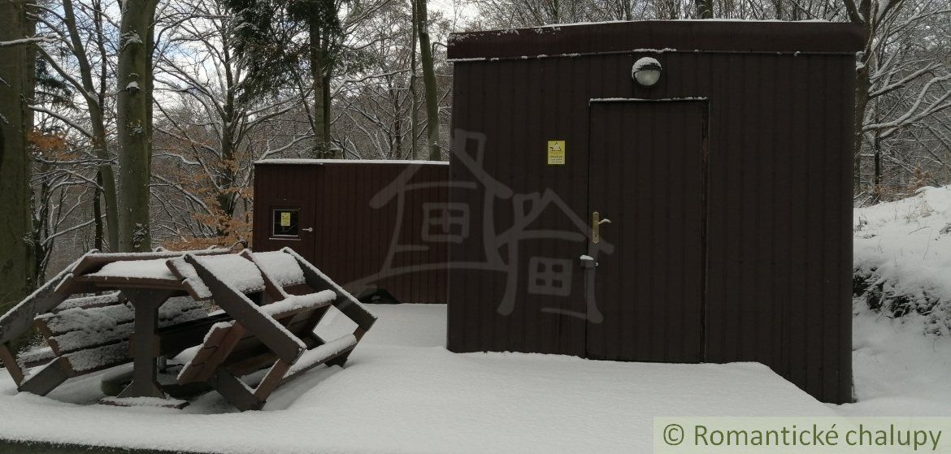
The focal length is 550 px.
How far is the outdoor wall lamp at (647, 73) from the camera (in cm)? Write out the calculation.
Edge pixels: (631, 70), (662, 70)
Real size ≈ 26.0 cm
Apparent size = 662 − 631 = 31 px
Depth = focal length × real size ÷ apparent size = 550 × 26.0 ÷ 31 = 461.3 cm
